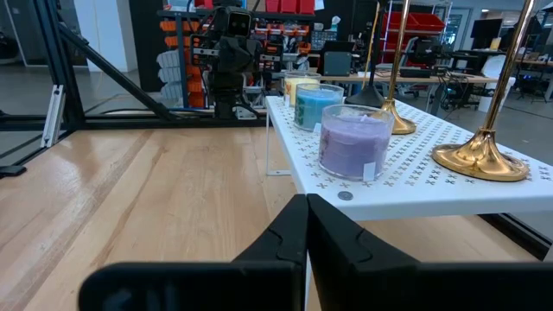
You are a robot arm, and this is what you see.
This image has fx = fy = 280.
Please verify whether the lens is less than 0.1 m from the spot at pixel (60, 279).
No.
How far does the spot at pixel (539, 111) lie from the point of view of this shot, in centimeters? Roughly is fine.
Maybe 453 cm.
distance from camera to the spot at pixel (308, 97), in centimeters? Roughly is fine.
Roughly 28 cm.
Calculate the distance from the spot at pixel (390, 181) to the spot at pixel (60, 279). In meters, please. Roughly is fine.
Roughly 0.33 m in a straight line.
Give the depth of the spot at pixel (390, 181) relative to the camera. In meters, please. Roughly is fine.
Roughly 0.20 m from the viewpoint.
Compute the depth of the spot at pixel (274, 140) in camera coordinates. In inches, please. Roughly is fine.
Roughly 26 in from the viewpoint.
